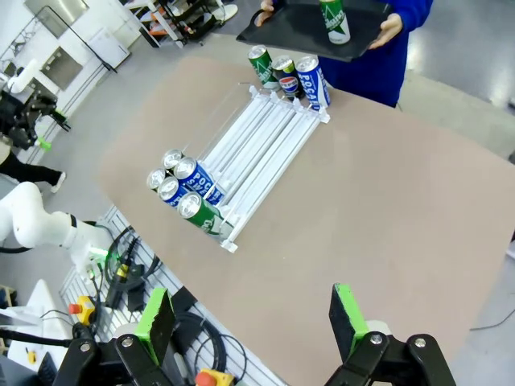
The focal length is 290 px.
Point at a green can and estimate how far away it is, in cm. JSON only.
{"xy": [194, 208], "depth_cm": 50.9}
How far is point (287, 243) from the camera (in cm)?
56.8
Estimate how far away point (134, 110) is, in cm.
273.2
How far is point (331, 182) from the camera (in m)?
0.586
